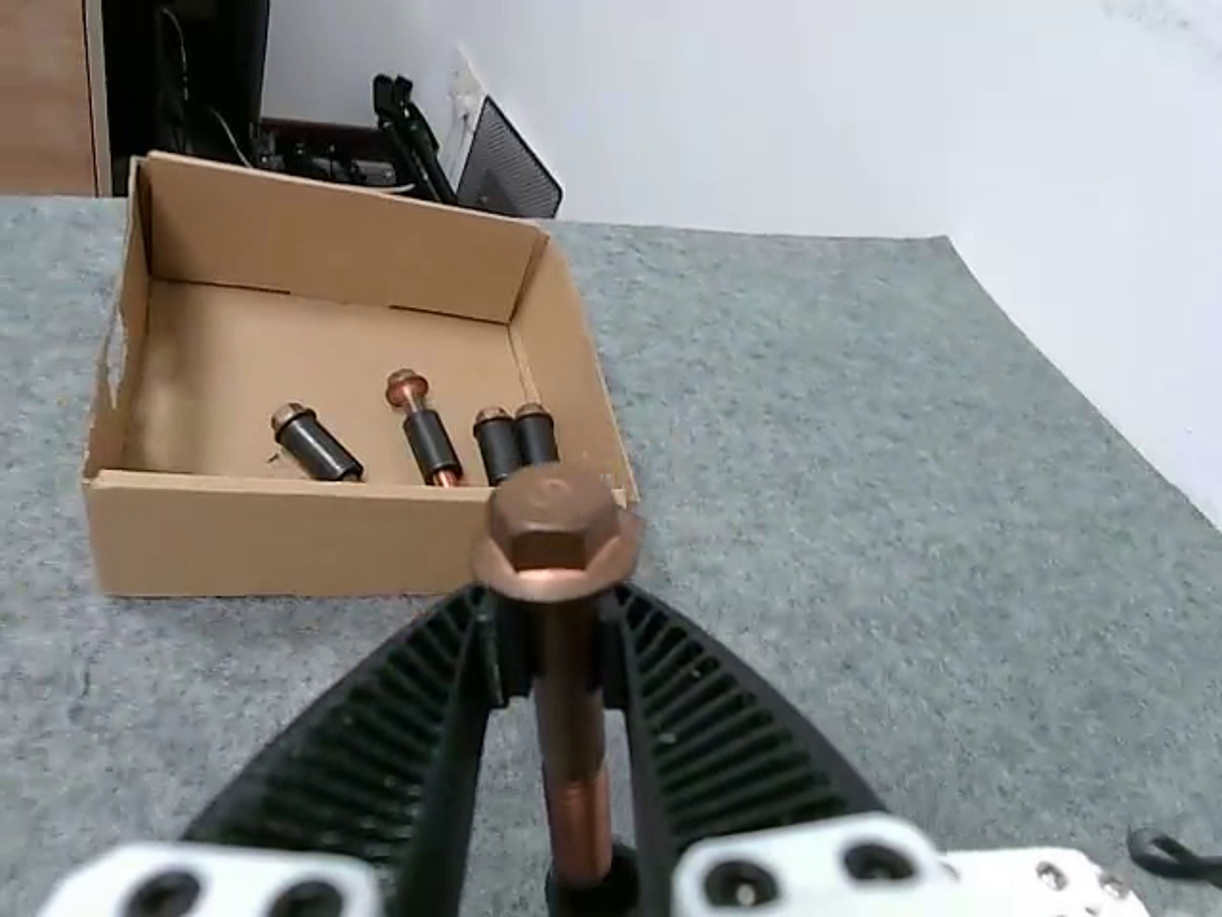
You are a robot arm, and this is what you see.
The copper bolt near x=558, y=545 and the cardboard box near x=273, y=291: distance in mm? They're about 388 mm apart.
How wide should I open the fingers to get around the cardboard box in mm? Approximately 203 mm.
Give the depth of the copper bolt near x=558, y=545 relative to the camera. Give it in mm. 112 mm.
